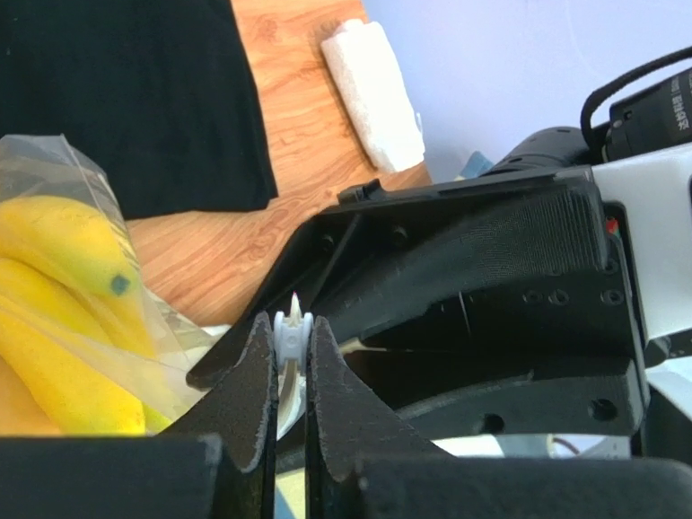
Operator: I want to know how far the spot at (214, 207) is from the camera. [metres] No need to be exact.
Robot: 0.51
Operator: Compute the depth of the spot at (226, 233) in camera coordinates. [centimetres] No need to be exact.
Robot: 53
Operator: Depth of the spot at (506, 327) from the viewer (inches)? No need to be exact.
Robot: 8
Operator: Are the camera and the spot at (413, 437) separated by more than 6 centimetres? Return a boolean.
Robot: True
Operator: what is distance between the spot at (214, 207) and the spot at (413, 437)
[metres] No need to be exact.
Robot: 0.45
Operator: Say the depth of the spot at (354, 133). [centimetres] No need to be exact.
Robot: 74
